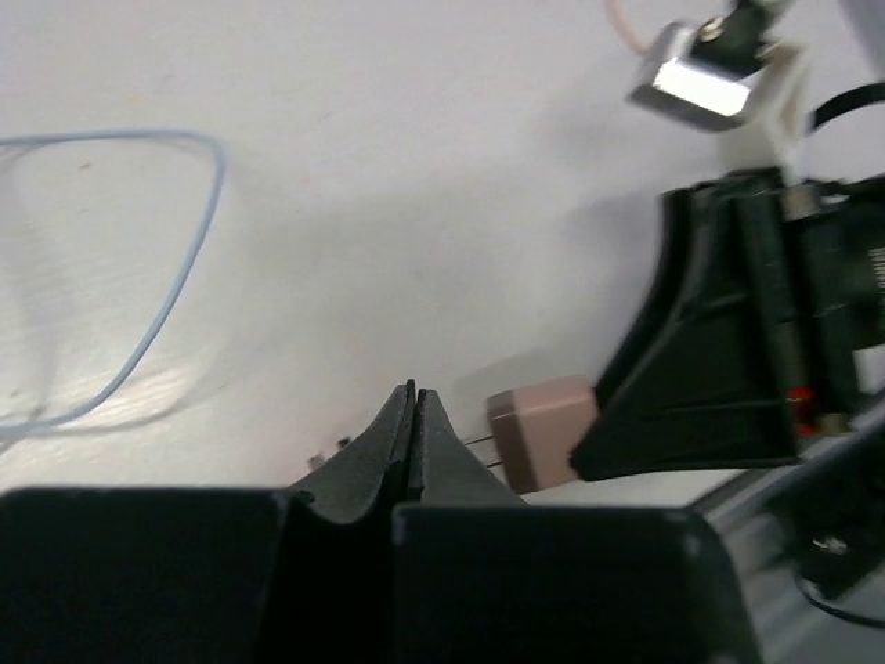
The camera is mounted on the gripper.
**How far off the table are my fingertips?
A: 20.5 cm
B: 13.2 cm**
B

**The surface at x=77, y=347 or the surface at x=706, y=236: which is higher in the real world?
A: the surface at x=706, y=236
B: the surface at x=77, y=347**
A

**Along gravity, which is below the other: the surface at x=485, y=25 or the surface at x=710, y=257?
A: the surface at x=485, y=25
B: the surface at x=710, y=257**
A

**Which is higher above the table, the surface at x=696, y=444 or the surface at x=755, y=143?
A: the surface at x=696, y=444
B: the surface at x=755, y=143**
B

